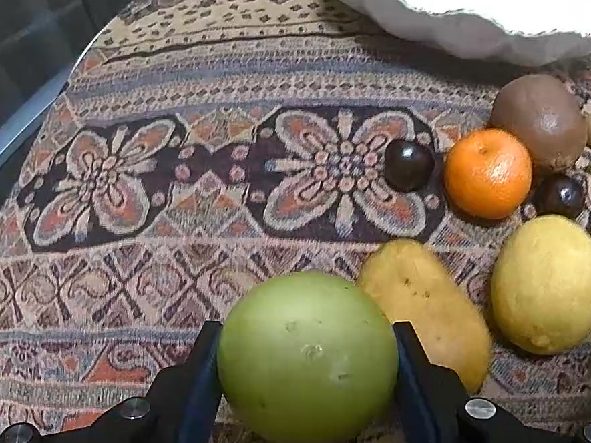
In reality, the green fruit seen at column 305, row 347 is 1.7 inches wide.
In the comparison between the green fruit seen at column 305, row 347 and the orange seen at column 487, row 167, the closer to the camera is the green fruit.
The patterned cloth is at a depth of 9.4 inches.
The distance separating the orange seen at column 487, row 167 and the patterned cloth seen at column 205, row 157 is roughly 6.2 inches.
